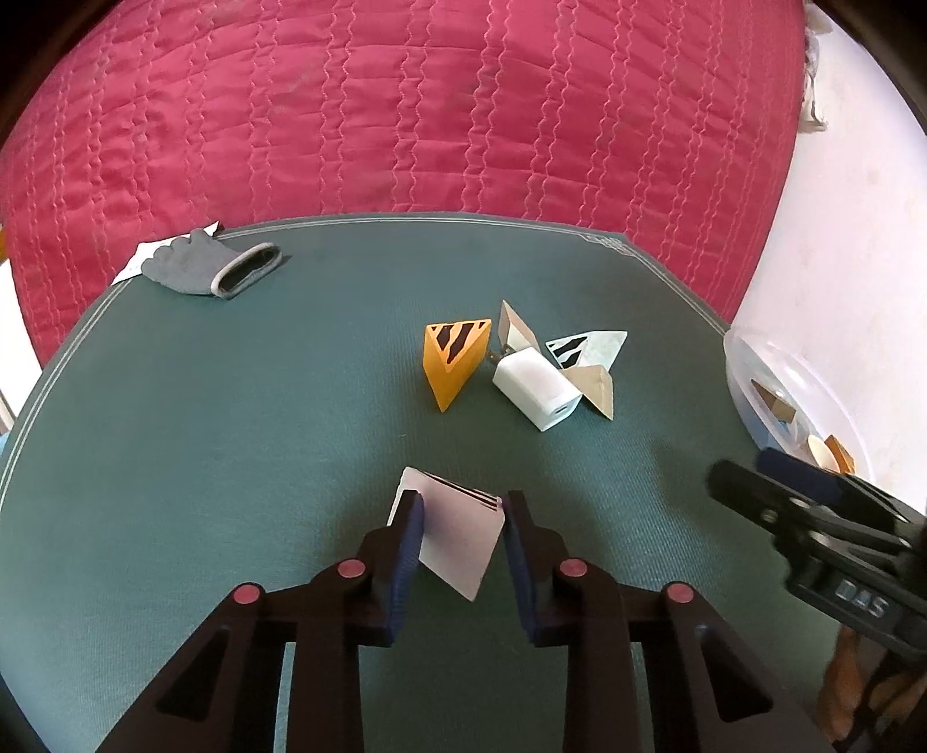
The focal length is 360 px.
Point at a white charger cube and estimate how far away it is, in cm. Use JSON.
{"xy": [536, 388], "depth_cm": 18.3}
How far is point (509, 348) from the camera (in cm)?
22.1
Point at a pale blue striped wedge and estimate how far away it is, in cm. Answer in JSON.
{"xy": [588, 348], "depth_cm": 20.2}
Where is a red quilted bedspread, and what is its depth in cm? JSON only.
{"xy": [406, 105], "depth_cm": 33.0}
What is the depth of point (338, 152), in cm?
35.3
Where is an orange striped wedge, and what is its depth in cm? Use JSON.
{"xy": [455, 362], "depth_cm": 17.5}
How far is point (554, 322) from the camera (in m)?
0.274
